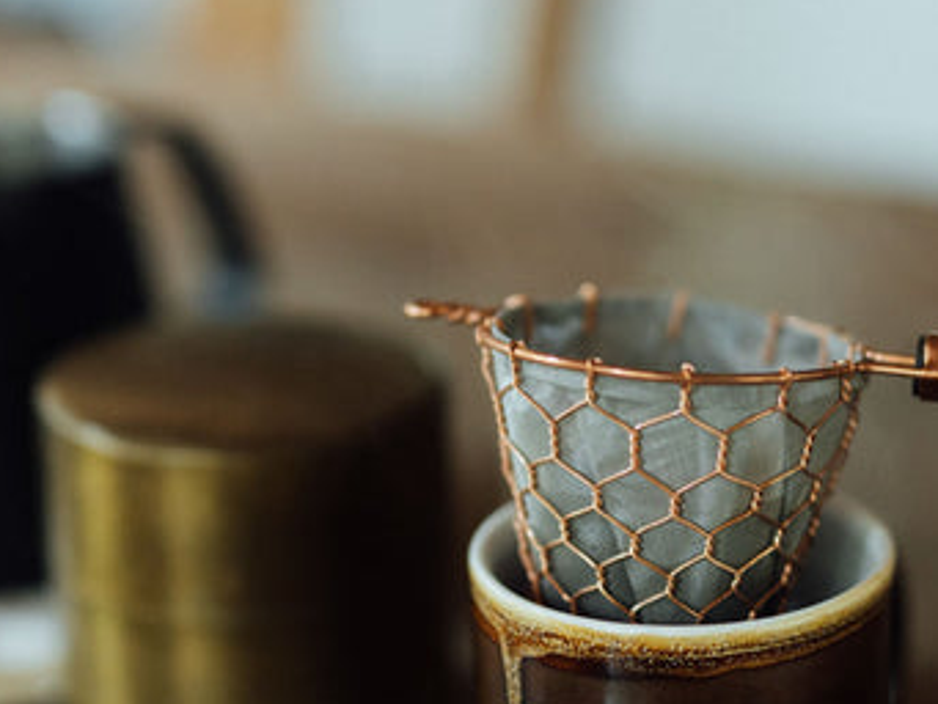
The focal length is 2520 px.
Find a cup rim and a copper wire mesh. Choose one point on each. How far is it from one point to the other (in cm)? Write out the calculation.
Cup rim: at (683, 636), depth ~ 46.1 cm
Copper wire mesh: at (667, 468), depth ~ 45.9 cm
Gap across the image ~ 3.1 cm
Depth gap = 46.1 - 45.9 = 0.2 cm
Distance = sqrt(gap across the image**2 + depth gap**2) = sqrt(3.1**2 + 0.2**2) = 3.1 cm
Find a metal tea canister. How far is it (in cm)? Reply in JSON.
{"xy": [248, 573], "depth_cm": 53.8}
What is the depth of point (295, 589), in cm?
54.2
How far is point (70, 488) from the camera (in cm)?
54.5
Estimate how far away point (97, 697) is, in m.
0.562
